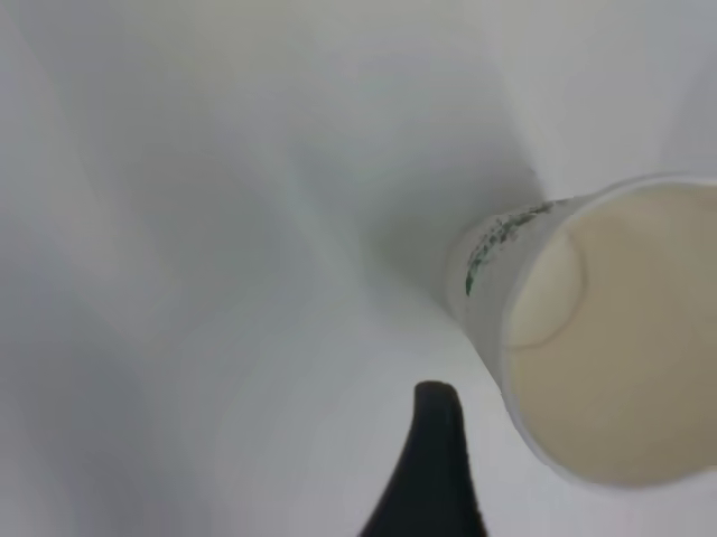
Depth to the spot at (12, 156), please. approximately 27.0 centimeters
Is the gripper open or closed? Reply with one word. Unclear
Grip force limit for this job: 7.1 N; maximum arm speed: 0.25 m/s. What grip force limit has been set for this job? The grip force limit is 7.1 N.
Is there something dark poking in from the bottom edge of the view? Yes, a dark pointed tip.
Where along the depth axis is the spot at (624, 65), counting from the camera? approximately 30.0 centimeters
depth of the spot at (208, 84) approximately 27.5 centimeters
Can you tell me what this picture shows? A pale cup with a cream interior and worn dark green marks near its base is on a plain whitish surface, with a dark gripper tip at the bottom edge.
